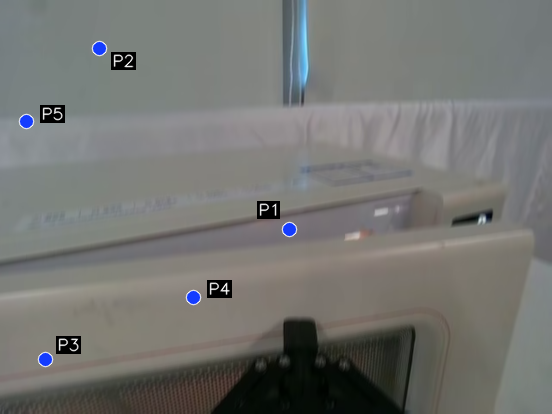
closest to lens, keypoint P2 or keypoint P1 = keypoint P1
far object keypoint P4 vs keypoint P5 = keypoint P5
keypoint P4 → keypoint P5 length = 0.44 m
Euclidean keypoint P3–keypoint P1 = 0.15 m
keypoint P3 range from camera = 0.15 m
